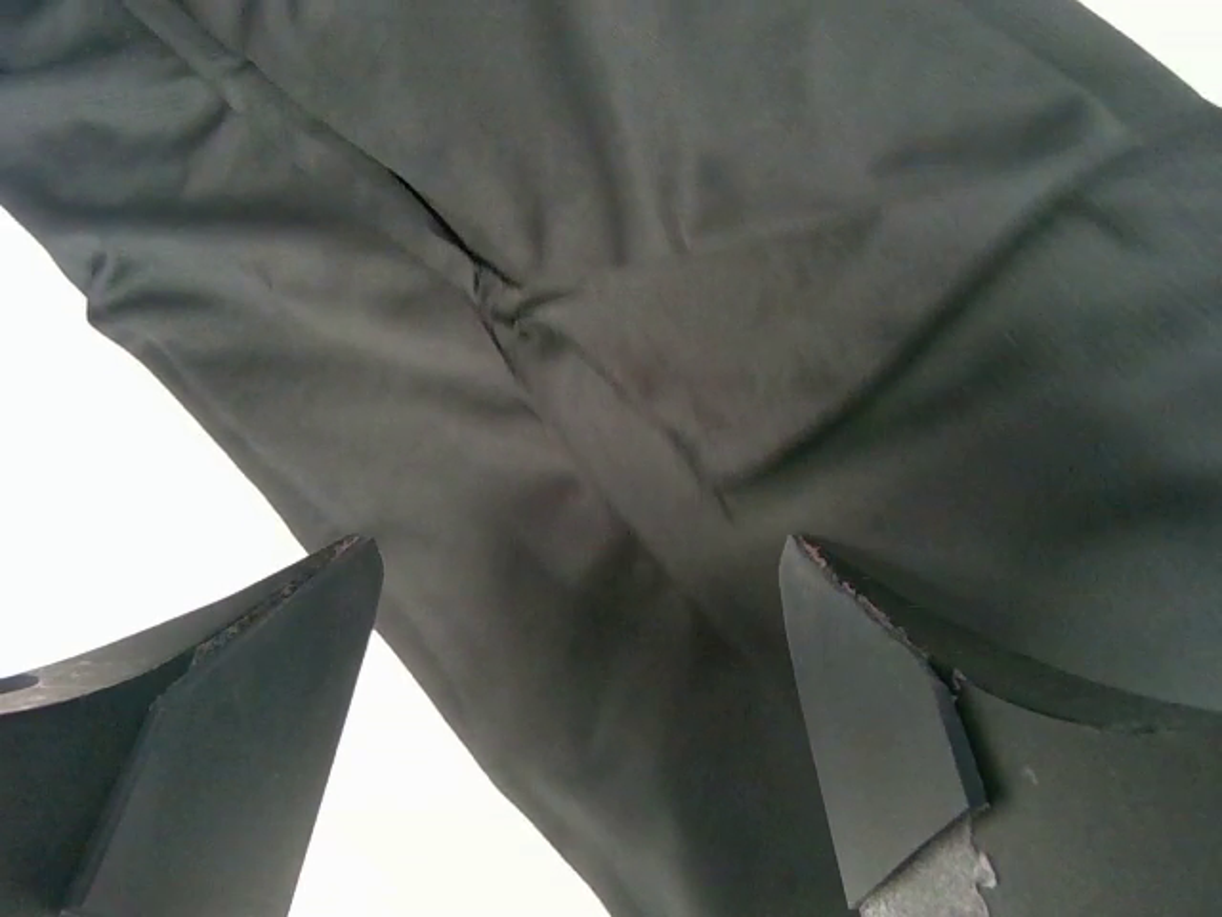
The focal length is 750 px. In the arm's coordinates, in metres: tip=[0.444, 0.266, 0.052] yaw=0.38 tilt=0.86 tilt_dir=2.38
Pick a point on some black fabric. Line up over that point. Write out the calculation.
Black fabric: pixel (583, 300)
Going straight down, the gripper lands at: (648, 522)
Gap right in the image ≈ -0.017 m
Gap up in the image ≈ 0.053 m
Image right, in the arm's axes = (cos(yaw), sin(yaw)) = (cos(0.38), sin(0.38)) = (0.929, 0.371)
Image up, in the arm's axes = (-sin(yaw), cos(yaw)) = (-0.371, 0.929)
Move = gap right · image right + gap up · image up = -0.017 · (0.929, 0.371) + 0.053 · (-0.371, 0.929) = (-0.035, 0.043) m
New position = tip + move = (0.444, 0.266) + (-0.035, 0.043) = (0.409, 0.309) m
Length of the move = √((-0.035)² + 0.043²) = 0.055 m
Lined up before the move (within 0.02 m)? 0.055 ≥ 0.02, so no
